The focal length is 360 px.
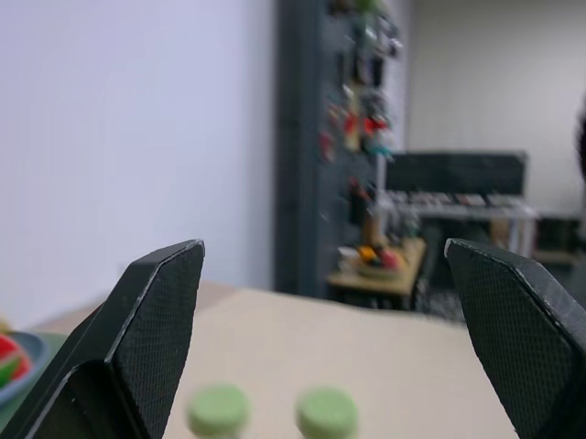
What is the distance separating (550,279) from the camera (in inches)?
2.79

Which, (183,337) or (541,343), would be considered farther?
(183,337)

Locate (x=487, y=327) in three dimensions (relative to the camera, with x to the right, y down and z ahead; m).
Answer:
(0.044, 0.024, 0.080)

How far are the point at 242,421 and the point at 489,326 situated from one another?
160mm

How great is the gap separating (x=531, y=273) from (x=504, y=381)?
0.94 inches

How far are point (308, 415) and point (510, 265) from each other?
0.155 metres

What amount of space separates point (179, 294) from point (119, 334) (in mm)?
24

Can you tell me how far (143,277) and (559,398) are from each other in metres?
0.079

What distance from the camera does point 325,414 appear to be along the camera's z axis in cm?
19.3

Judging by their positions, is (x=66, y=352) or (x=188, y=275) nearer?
(x=66, y=352)

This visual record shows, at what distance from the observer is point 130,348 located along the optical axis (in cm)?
6.1

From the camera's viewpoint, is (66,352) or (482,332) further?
(482,332)

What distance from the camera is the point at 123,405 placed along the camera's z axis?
60mm

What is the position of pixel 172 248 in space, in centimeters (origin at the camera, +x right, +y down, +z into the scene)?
(-2.9, 0.7, 8.9)

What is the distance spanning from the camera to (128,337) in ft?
0.200

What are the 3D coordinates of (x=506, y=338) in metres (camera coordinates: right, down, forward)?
(0.044, 0.024, 0.074)

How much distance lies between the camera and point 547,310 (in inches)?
2.53

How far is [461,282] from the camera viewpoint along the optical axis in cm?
9.2

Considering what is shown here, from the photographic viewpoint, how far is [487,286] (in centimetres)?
8.0

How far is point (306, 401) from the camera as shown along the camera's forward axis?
200 mm
